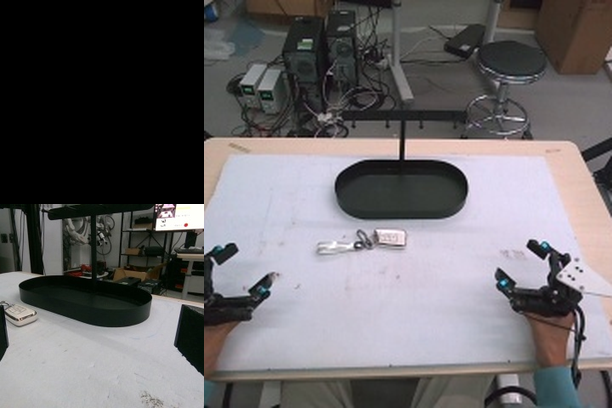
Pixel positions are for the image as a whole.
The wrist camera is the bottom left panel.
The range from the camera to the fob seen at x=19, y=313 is 28.3 cm.
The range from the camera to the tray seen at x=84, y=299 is 40.5 cm.
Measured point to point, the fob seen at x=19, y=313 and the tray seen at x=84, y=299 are 15.7 cm apart.
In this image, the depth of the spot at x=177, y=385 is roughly 18.7 cm.
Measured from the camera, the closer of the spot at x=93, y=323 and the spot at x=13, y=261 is the spot at x=93, y=323.
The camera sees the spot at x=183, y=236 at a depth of 299.6 cm.
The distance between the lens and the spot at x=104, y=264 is 348.3 cm.
